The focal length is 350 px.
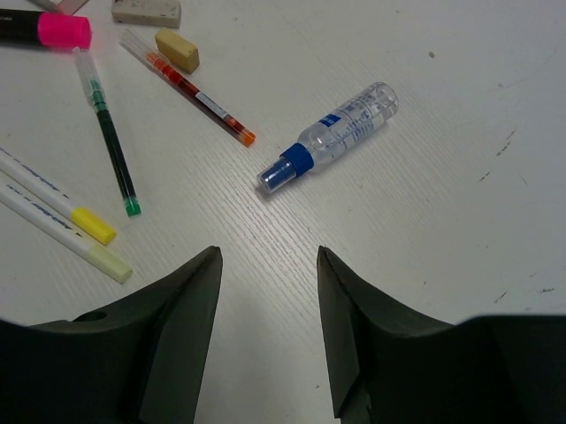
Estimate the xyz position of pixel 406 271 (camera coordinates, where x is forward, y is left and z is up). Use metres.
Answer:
(0.272, -0.097, -0.043)

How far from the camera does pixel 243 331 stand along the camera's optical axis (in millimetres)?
244

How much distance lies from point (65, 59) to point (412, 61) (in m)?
0.30

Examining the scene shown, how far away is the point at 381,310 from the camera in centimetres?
8.3

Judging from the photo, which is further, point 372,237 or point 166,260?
point 372,237

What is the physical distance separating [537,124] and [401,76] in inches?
5.50

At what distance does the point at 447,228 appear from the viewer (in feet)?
0.94

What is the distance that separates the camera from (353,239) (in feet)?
0.89

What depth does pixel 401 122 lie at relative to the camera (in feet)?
1.00

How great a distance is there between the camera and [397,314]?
8.0cm

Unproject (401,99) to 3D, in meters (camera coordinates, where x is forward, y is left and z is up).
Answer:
(0.312, -0.107, 0.107)

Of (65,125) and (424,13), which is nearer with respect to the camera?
(65,125)

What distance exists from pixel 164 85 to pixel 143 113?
1.19 inches

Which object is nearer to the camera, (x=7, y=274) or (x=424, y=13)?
(x=7, y=274)

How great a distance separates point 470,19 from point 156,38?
306 mm

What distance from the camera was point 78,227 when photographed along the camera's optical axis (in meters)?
0.24

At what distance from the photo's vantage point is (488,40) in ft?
1.13

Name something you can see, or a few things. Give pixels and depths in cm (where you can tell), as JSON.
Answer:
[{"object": "green pen", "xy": [108, 132], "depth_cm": 25.9}, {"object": "grey eraser", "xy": [146, 11]}, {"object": "red pen", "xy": [190, 88], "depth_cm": 27.6}, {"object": "blue collar", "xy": [299, 158], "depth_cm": 25.7}, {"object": "tan eraser", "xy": [177, 49], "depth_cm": 26.9}, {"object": "pink highlighter cap", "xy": [60, 29], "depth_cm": 26.6}]
